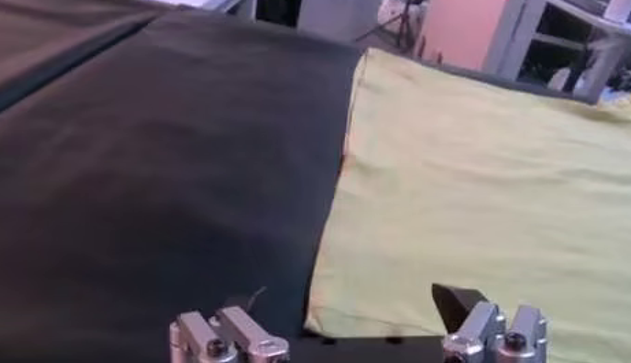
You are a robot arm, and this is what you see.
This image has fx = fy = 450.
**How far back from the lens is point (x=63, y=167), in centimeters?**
Close to 30.6 centimeters.

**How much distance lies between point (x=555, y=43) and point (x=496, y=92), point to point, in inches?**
Straight line: 145.0 inches.

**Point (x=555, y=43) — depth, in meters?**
Approximately 3.658 meters.

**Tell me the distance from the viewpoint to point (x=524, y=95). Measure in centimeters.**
60.1 centimeters from the camera.

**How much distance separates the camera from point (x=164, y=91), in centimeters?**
The camera is 42.6 centimeters from point (x=164, y=91).

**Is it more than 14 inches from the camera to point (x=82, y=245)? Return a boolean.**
False

